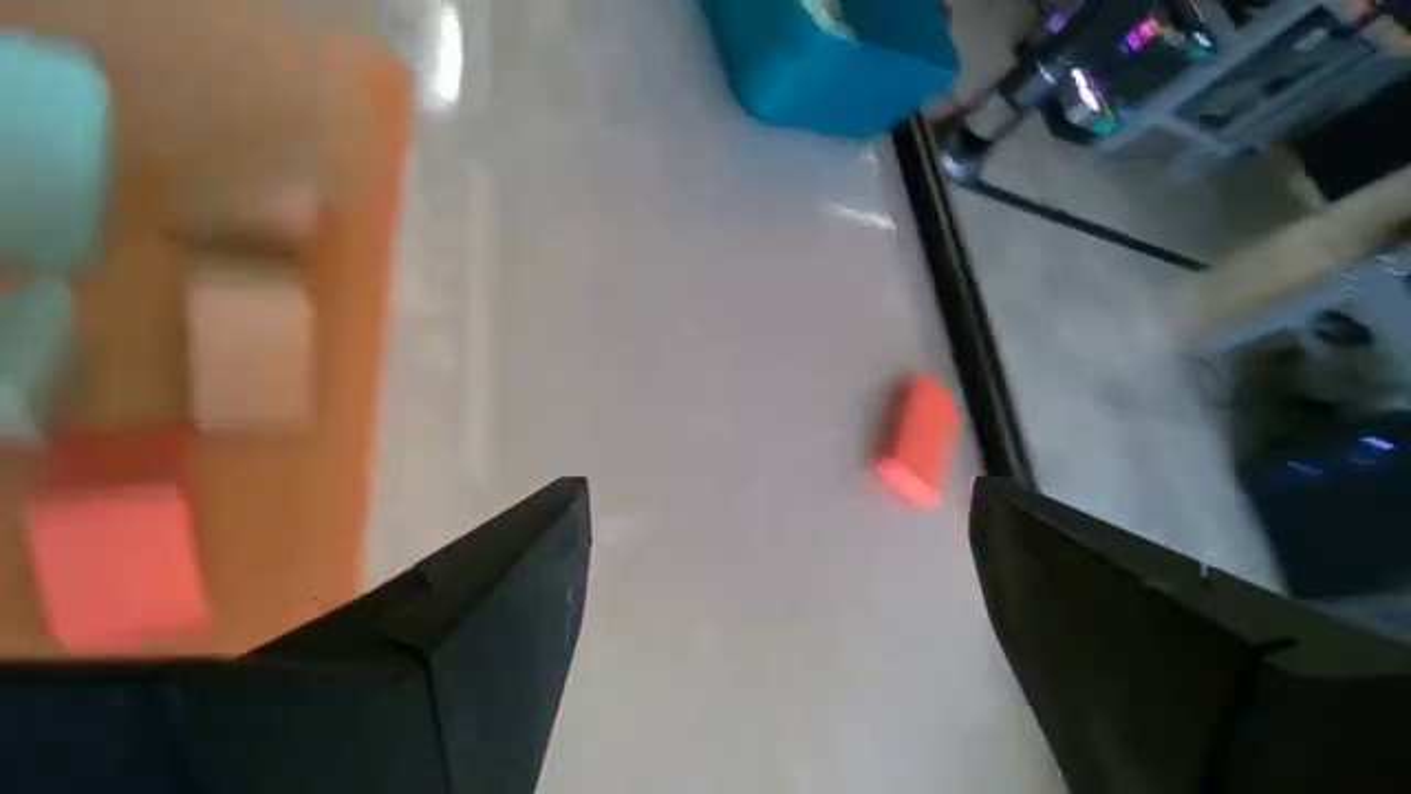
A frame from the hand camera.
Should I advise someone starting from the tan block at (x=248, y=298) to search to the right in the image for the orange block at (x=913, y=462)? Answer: yes
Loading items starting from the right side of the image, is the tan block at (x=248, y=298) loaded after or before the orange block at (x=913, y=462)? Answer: after
